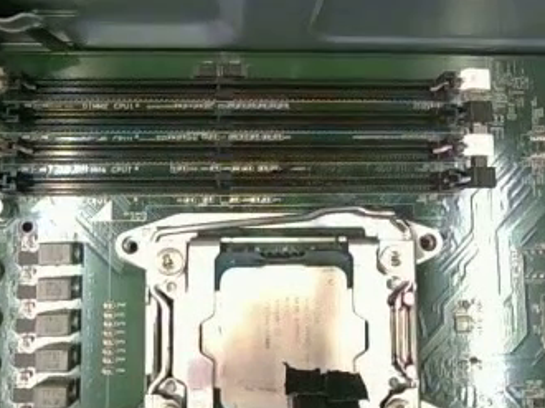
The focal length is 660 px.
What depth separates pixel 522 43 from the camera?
21.4 cm

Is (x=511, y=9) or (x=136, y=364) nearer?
(x=511, y=9)

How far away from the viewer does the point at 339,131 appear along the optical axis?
0.213 m

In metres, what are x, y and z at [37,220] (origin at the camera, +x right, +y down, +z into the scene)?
(-0.074, 0.005, 0.208)

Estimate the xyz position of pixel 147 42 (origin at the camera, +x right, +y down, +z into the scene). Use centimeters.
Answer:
(-4.1, -5.3, 21.3)

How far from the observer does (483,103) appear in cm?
20.1

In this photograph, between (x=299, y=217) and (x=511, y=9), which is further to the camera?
(x=299, y=217)

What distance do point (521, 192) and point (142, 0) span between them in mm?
136

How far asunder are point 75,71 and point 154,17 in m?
0.036

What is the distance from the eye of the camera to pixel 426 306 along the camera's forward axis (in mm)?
213

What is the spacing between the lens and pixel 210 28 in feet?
0.660

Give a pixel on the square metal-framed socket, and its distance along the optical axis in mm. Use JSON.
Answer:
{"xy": [161, 322], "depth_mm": 204}

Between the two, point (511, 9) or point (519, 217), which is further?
point (519, 217)

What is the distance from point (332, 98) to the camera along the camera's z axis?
8.39 inches

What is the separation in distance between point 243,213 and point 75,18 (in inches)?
3.13

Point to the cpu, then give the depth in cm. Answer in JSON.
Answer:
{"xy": [261, 322], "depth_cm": 20.2}

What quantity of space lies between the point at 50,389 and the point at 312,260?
87mm

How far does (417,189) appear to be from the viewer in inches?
8.41

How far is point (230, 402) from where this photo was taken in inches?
7.92
